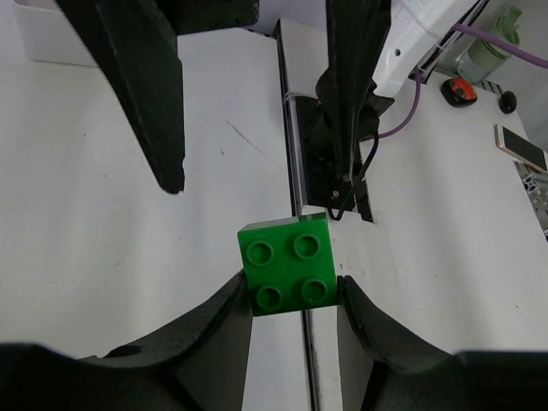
From this photo, how wide is the green brick seen at <286, 253>? Answer in cm. 3.1 cm.
